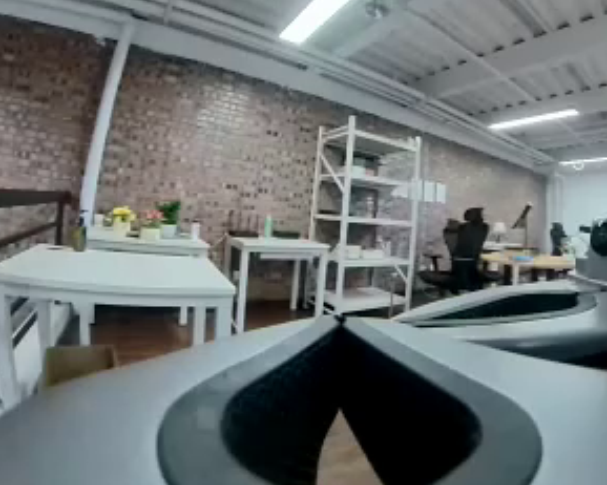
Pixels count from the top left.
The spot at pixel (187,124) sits 274.9 centimetres from the camera.
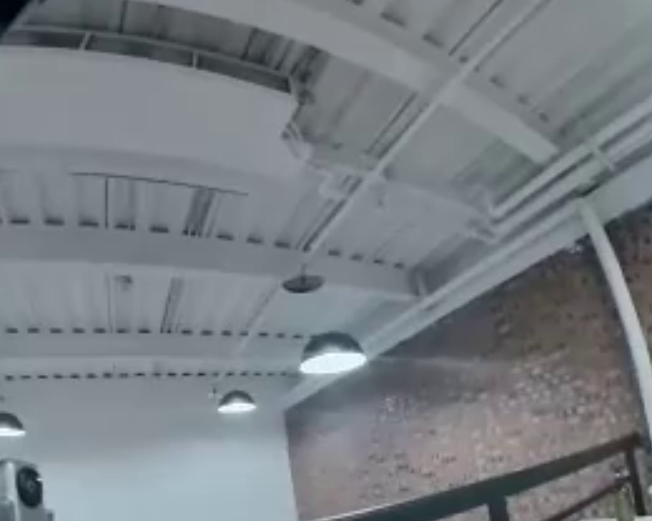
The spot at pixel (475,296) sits 372.1 centimetres from the camera.
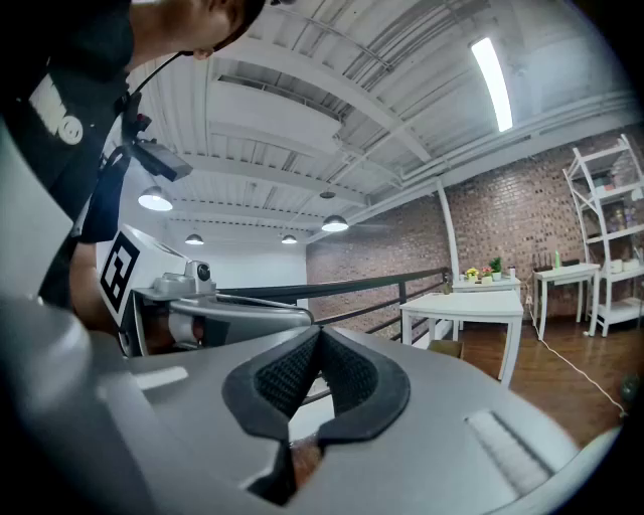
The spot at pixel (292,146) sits 213.5 centimetres from the camera.
